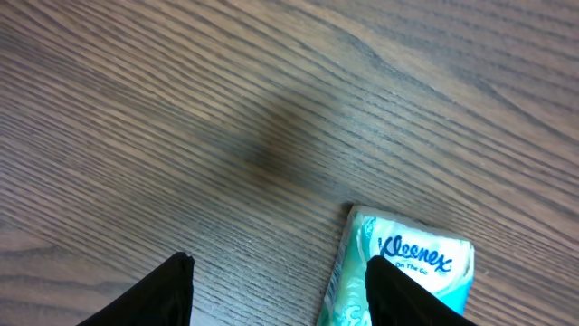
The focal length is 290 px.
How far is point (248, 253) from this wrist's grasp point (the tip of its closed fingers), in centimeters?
5.7

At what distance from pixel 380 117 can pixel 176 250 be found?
0.396ft

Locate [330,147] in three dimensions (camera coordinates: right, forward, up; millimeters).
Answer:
(21, 142, 7)

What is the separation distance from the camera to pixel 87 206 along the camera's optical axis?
149 mm

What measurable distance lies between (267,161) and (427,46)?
93 millimetres

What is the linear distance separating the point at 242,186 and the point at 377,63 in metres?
0.087

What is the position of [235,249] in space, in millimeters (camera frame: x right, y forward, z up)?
(-26, 147, -44)

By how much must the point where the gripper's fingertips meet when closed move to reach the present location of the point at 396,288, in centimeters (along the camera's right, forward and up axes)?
(2.7, -2.4, 0.4)

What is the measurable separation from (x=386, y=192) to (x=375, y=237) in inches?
1.15

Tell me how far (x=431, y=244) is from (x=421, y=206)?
0.025 m

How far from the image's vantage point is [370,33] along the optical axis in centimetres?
13.8

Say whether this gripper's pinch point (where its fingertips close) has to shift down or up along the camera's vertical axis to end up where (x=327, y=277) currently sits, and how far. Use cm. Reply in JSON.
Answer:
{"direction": "down", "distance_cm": 2.3}

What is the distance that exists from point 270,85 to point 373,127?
0.175 feet

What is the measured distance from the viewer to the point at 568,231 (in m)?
0.140

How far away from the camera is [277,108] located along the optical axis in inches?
5.59

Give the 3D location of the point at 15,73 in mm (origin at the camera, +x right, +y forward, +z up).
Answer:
(-136, 146, 44)

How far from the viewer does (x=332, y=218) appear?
144mm

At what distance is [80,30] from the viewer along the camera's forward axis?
0.471ft

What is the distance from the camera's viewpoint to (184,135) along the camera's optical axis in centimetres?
14.5

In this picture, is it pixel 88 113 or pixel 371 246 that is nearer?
pixel 371 246

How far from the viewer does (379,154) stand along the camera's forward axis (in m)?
0.141

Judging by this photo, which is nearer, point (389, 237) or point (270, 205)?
point (389, 237)

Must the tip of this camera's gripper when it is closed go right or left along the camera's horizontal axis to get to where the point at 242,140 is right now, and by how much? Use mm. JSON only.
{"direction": "left", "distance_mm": 21}

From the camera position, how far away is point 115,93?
5.70 inches

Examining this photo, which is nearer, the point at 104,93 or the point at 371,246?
the point at 371,246
